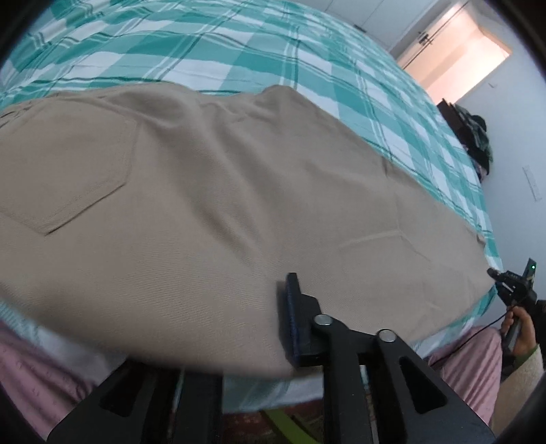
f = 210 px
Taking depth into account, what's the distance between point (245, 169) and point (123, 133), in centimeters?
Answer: about 11.1 cm
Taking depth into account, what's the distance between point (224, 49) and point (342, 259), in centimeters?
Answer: about 34.4 cm
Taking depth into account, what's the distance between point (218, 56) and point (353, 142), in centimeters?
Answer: about 23.2 cm
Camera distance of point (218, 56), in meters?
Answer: about 0.232 m
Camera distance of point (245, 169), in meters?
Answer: about 0.161 m
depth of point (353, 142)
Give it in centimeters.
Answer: about 22.2 cm
